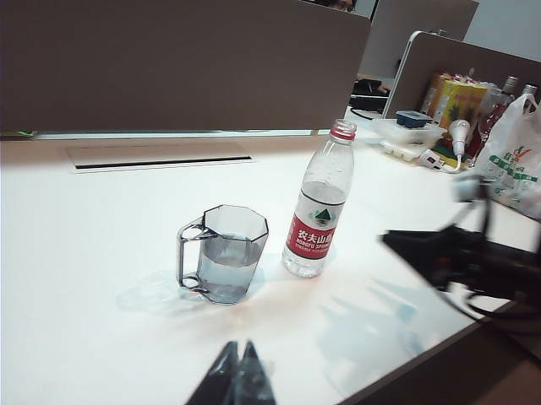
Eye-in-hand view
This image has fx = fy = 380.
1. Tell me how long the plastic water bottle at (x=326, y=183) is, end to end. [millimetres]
about 231 millimetres
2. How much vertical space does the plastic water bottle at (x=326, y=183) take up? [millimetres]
about 220 millimetres
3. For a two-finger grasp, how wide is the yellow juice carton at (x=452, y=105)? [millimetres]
about 97 millimetres
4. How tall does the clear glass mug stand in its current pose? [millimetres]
about 102 millimetres
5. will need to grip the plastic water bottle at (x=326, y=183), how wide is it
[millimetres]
about 61 millimetres
